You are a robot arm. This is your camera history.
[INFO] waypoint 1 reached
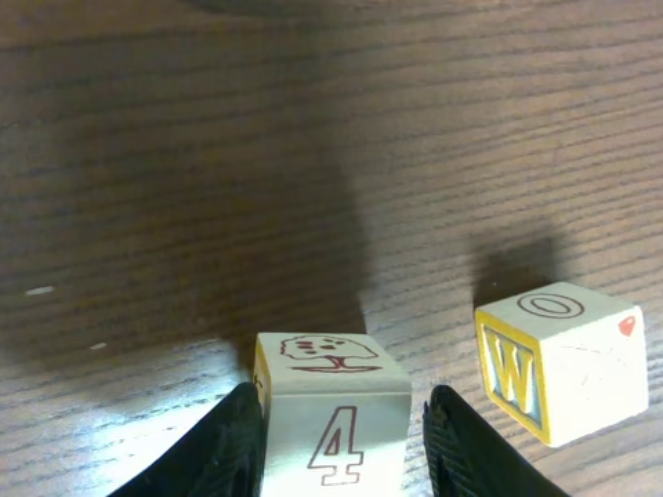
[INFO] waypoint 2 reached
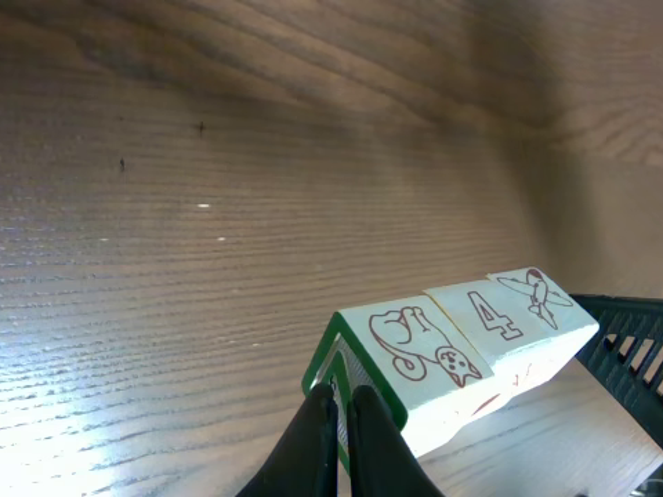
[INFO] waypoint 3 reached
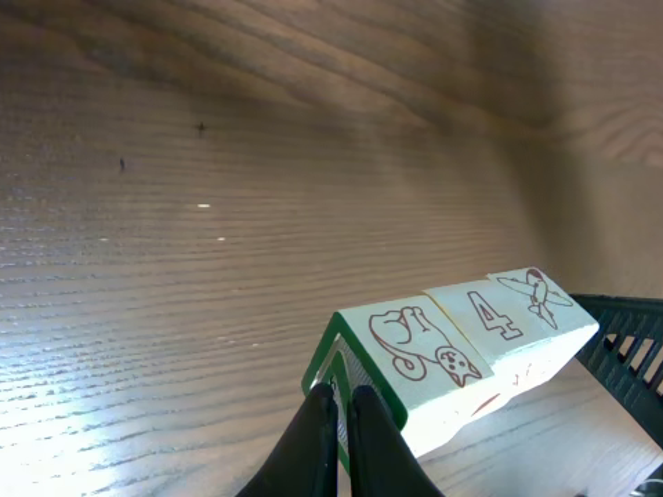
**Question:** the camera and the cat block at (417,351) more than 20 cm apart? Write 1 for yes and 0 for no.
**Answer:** 0

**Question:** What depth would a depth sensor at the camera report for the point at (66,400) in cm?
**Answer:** Approximately 18.3 cm

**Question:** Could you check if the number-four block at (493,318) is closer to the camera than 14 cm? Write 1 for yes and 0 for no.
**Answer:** 1

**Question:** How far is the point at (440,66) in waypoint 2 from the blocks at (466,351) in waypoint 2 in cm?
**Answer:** Approximately 23.5 cm

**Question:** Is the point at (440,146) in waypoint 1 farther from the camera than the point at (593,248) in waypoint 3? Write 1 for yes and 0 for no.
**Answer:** 0

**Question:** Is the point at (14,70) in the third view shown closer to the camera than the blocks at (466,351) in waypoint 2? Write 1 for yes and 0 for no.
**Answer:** 0

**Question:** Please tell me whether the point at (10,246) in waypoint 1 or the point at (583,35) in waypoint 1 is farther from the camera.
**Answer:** The point at (583,35) in waypoint 1

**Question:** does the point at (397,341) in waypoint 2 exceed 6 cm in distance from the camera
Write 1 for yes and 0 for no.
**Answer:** 1

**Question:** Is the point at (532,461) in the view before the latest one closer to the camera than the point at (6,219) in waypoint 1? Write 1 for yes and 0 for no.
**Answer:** 0

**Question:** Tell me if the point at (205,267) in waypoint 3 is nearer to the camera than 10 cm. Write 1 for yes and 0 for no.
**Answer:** 0

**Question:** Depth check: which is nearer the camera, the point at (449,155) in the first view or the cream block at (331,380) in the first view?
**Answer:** The cream block at (331,380) in the first view

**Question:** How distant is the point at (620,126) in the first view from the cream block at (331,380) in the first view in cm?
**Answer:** Approximately 11.9 cm

